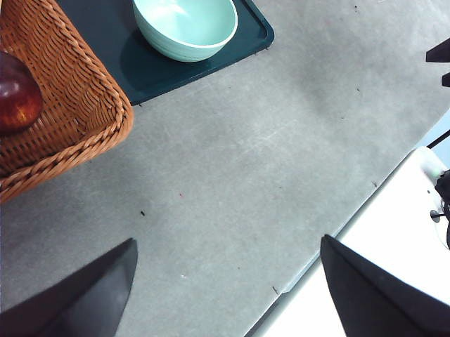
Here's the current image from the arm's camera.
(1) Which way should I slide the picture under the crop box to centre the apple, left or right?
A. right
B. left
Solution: A. right
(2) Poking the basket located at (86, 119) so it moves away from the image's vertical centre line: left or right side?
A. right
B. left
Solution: A. right
